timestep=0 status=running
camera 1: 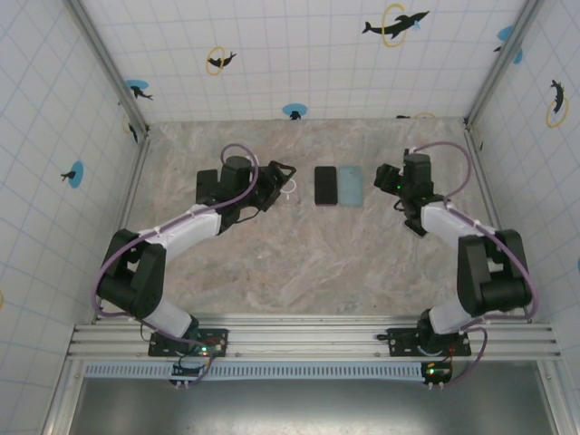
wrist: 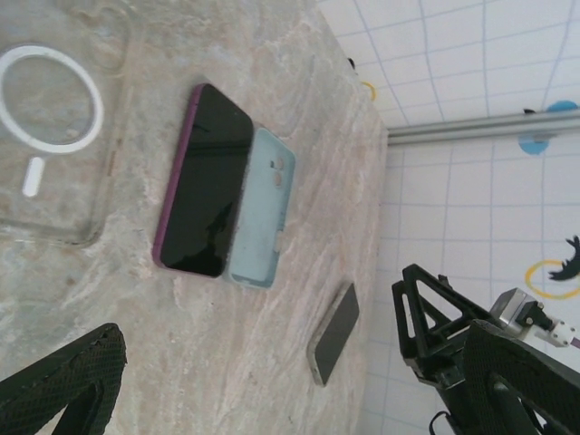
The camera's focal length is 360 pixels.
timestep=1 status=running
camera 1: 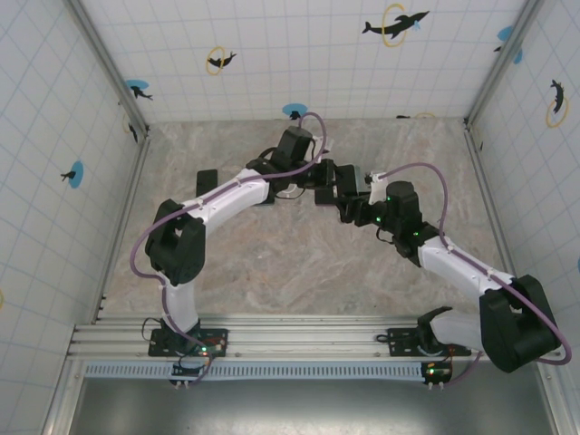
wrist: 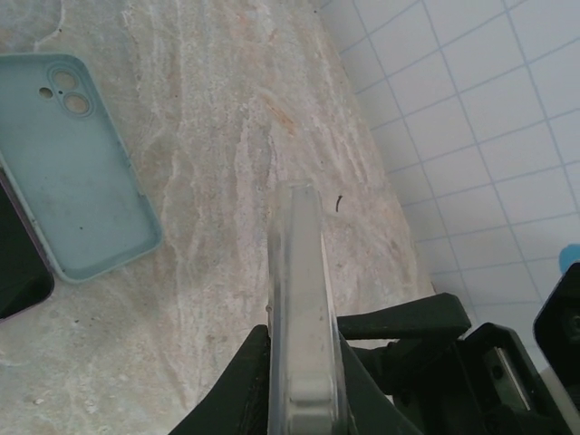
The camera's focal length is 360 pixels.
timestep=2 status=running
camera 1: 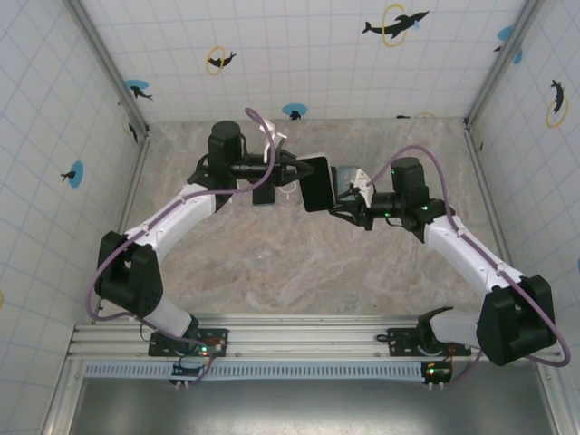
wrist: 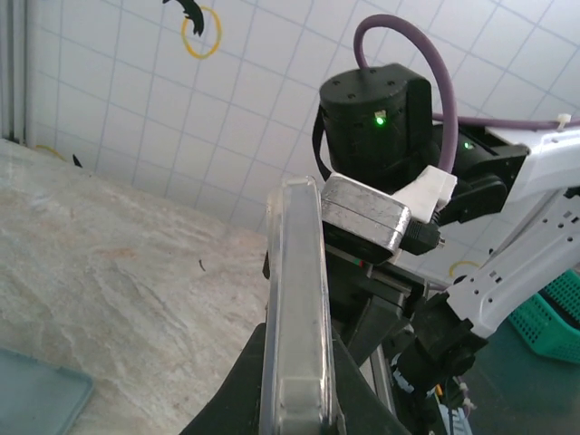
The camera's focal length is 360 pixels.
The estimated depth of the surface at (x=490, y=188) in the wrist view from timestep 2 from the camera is 26.1 cm.
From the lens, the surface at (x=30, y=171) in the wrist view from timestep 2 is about 59.1 cm away.
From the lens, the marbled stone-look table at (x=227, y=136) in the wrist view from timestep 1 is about 33.9 cm away.
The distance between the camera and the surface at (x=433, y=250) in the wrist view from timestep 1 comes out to 62.4 cm.
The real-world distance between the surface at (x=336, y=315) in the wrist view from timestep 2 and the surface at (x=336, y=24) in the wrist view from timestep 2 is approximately 52.4 cm.
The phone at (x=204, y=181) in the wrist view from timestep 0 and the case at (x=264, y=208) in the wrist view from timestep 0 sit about 9.3 cm from each other.
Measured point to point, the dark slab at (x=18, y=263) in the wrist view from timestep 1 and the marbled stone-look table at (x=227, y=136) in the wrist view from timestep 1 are 19.8 cm apart.
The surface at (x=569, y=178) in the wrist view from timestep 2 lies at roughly 31.9 cm from the camera.
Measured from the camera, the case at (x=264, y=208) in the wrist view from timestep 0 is 35.8 cm away.
